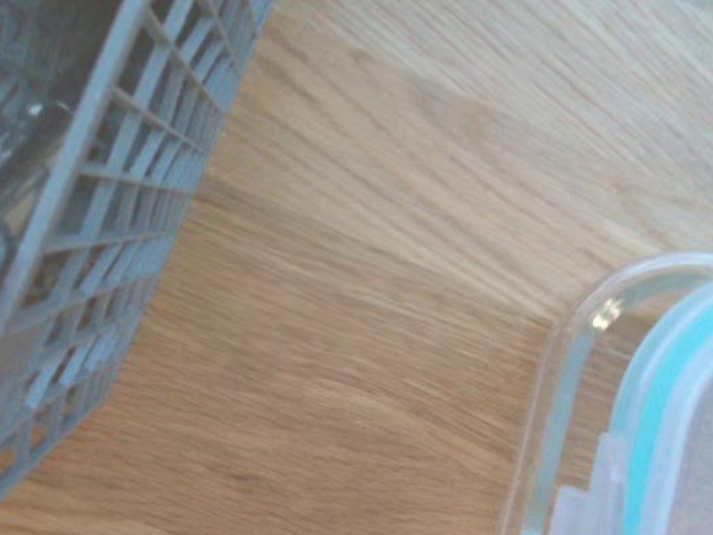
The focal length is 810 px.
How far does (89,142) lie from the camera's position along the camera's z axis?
11.2cm

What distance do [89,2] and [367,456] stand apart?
148 millimetres

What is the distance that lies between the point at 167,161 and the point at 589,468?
0.503ft

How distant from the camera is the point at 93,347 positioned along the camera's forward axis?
0.197m

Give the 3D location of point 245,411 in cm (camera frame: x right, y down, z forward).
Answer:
(-3.3, 4.3, 23.8)

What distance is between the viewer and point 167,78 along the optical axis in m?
0.156

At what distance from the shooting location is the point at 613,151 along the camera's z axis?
0.787 ft

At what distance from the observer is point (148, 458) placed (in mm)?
237

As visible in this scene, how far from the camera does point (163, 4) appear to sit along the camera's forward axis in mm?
135

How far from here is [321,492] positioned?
24.0 centimetres

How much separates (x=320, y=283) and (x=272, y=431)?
0.151ft

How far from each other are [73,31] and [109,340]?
84 mm

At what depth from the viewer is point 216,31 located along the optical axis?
176mm

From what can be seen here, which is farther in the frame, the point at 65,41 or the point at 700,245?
the point at 700,245

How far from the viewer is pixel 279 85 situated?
236 millimetres

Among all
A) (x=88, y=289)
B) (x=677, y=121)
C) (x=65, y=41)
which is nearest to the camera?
(x=88, y=289)

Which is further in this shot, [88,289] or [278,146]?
[278,146]

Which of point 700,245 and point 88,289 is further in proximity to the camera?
point 700,245

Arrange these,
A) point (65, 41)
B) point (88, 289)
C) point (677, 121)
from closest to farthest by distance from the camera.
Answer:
point (88, 289), point (65, 41), point (677, 121)

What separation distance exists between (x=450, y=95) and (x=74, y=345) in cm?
12.9

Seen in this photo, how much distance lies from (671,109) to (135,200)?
0.162m

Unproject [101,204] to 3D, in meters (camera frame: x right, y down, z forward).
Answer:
(-0.043, -0.011, 0.137)

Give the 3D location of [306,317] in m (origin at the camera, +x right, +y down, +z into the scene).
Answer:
(-0.015, 0.015, 0.238)
